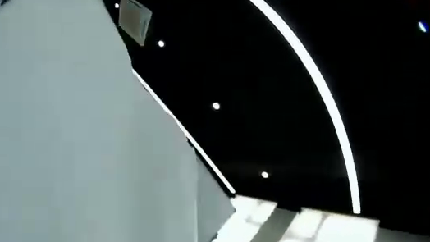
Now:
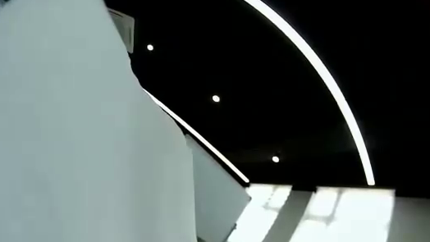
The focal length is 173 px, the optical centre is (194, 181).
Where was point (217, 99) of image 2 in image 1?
[217, 106]
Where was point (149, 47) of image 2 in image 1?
[160, 43]
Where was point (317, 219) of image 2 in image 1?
[298, 239]
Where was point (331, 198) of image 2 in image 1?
[315, 220]
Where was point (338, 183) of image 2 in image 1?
[324, 207]
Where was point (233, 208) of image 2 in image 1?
[217, 218]
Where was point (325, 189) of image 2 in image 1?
[309, 210]
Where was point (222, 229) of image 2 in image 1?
[204, 236]
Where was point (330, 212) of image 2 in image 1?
[312, 234]
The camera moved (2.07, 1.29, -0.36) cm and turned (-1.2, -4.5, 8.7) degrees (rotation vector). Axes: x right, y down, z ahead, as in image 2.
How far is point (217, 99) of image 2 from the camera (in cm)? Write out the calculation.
In image 1: (217, 106)
Lens distortion: too large to triangulate
Depth by eye ≈ 285.9 cm
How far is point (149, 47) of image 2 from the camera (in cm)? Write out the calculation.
In image 1: (160, 43)
Lens distortion: too large to triangulate
Depth by eye ≈ 229.3 cm
